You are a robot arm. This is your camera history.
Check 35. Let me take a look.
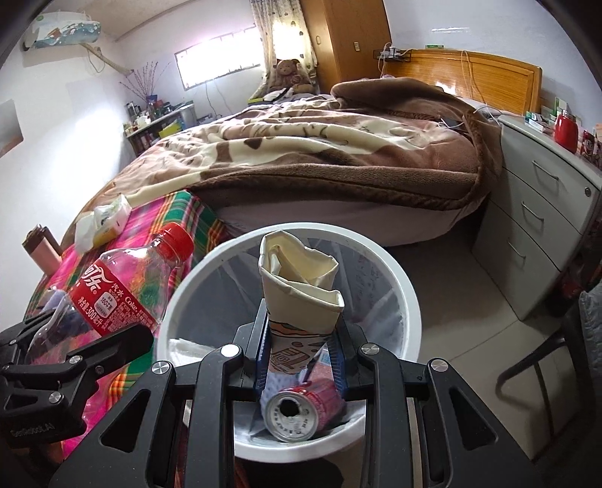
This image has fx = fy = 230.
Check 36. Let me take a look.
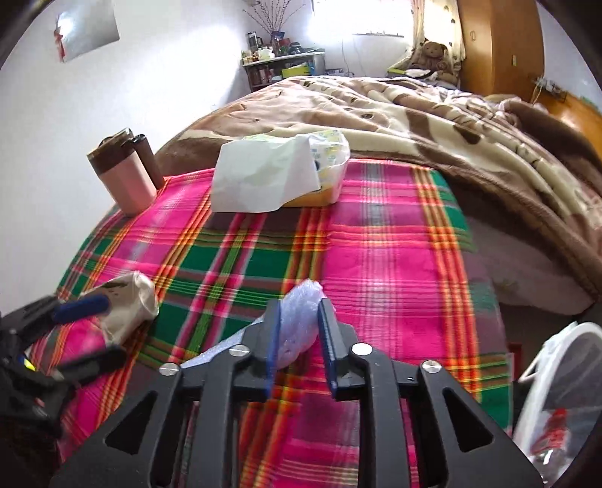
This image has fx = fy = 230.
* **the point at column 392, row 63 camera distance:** 159 centimetres.
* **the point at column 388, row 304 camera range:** 16 centimetres.
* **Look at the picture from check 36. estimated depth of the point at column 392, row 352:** 13 centimetres.
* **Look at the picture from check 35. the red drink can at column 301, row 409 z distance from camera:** 15 centimetres.
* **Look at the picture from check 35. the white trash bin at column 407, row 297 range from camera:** 17 centimetres.
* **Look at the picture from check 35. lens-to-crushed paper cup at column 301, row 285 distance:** 8 centimetres.
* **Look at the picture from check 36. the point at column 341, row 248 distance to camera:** 20 centimetres.
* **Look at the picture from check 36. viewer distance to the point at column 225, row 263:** 21 centimetres.
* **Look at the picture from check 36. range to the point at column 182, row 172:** 47 centimetres.
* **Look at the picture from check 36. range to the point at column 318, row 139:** 20 centimetres.
